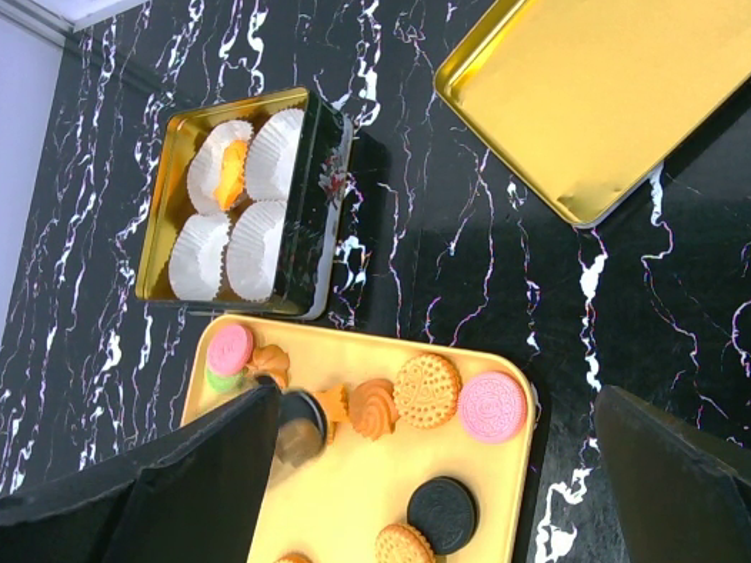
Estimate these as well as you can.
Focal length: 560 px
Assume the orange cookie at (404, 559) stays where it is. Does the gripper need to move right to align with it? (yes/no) no
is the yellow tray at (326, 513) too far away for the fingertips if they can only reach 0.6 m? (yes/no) no
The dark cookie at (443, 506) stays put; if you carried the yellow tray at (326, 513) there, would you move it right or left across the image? right
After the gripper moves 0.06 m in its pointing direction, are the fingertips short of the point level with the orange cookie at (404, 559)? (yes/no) no
